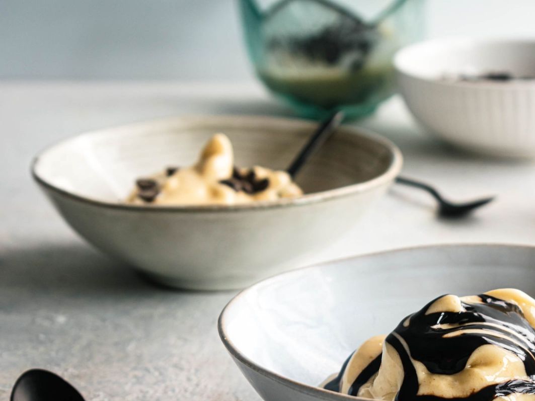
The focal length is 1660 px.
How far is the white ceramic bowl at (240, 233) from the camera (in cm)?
75.2
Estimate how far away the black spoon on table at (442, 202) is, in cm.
89.3
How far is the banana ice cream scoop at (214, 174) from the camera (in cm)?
79.4
